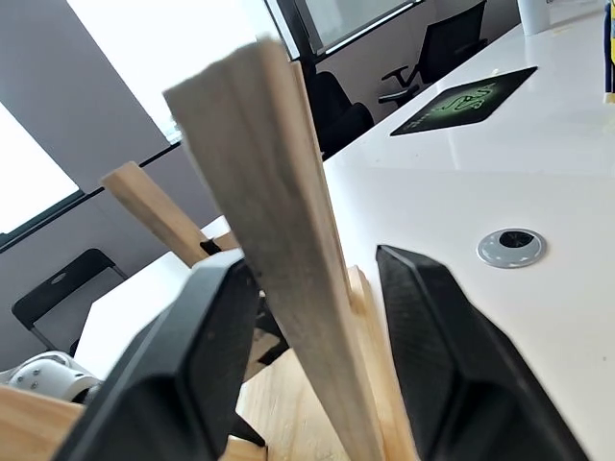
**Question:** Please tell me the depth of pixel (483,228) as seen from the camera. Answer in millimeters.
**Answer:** Approximately 339 millimeters

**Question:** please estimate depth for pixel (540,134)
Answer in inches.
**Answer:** Approximately 17.6 inches

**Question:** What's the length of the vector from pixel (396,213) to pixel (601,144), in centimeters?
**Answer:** Approximately 26.4 centimeters

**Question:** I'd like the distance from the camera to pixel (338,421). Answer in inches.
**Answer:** Approximately 4.6 inches

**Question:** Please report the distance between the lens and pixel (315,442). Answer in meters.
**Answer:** Approximately 0.208 meters

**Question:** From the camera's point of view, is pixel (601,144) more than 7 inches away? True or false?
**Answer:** True

